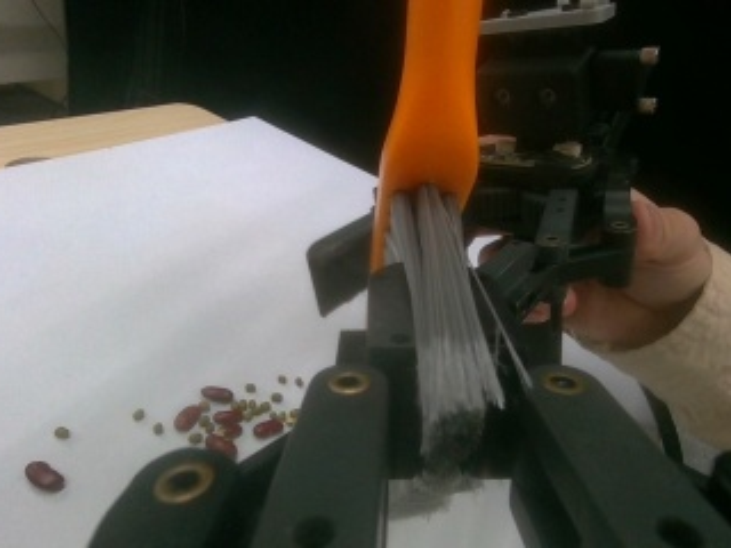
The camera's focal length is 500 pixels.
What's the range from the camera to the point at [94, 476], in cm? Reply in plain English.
The depth of the point at [94, 476] is 20.9 cm.
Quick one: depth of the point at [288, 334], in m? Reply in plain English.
The camera is separated from the point at [288, 334] by 0.312 m.
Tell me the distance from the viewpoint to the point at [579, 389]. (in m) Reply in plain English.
In this image, the depth of the point at [579, 389] is roughly 0.069 m.
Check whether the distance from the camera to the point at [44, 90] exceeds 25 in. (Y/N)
Y
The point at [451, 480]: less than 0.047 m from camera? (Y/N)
N
